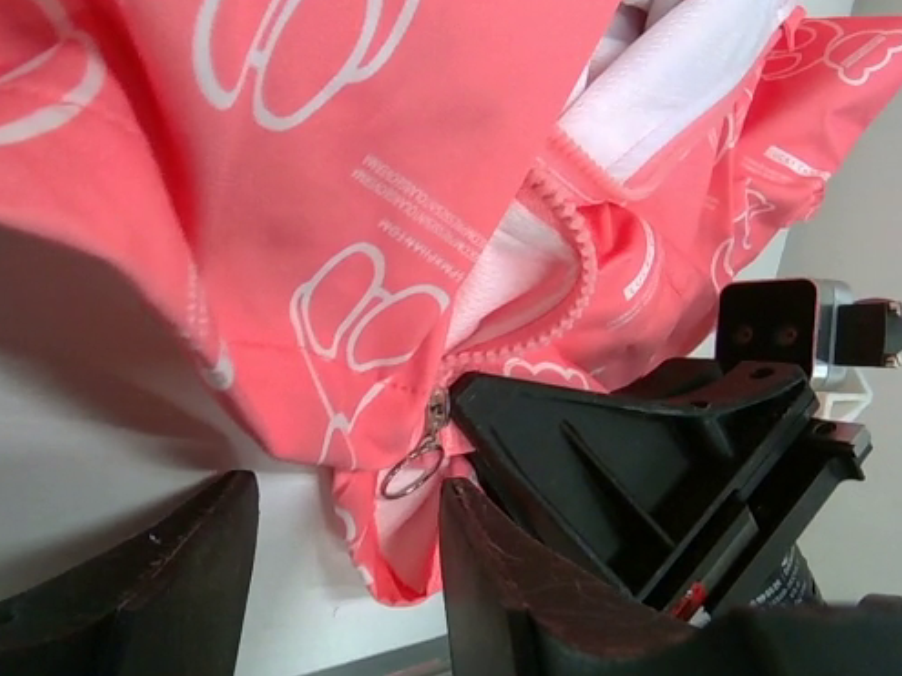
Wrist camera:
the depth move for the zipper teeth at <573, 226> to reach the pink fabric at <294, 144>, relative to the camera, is closer
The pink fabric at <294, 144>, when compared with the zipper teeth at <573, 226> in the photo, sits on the left.
